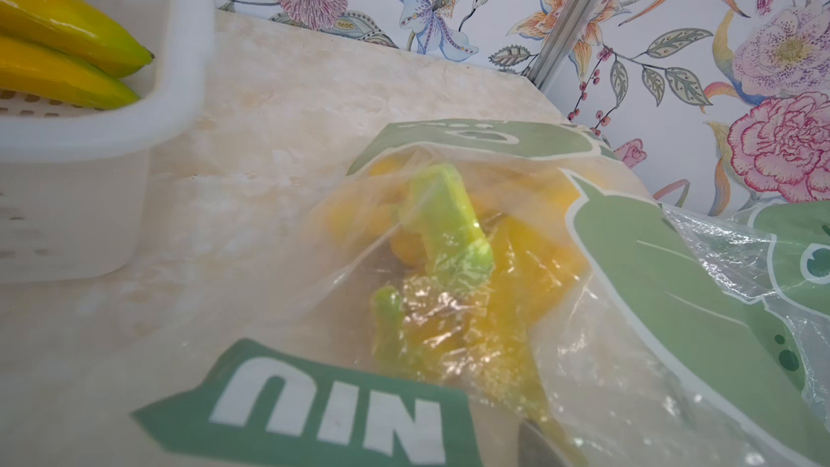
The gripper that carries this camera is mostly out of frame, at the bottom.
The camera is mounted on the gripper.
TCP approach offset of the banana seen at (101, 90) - 14.4 cm.
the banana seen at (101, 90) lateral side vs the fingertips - Left.
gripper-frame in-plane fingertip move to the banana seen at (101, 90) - Left: 20.0 cm, up: 8.0 cm.
